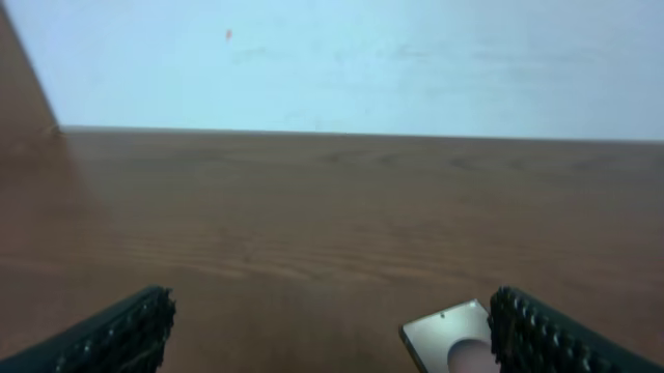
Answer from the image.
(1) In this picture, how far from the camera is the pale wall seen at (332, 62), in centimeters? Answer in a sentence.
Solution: The pale wall seen at (332, 62) has a depth from the camera of 55.1 cm.
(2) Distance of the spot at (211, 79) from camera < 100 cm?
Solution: yes
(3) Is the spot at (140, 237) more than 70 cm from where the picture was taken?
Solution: no
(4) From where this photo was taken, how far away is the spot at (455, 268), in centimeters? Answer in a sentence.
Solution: Relative to the camera, the spot at (455, 268) sits at a depth of 33.3 cm.
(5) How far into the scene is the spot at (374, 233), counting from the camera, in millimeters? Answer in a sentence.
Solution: The range from the camera to the spot at (374, 233) is 378 mm.
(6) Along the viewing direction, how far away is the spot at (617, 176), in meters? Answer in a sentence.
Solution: The spot at (617, 176) lies at roughly 0.499 m from the camera.
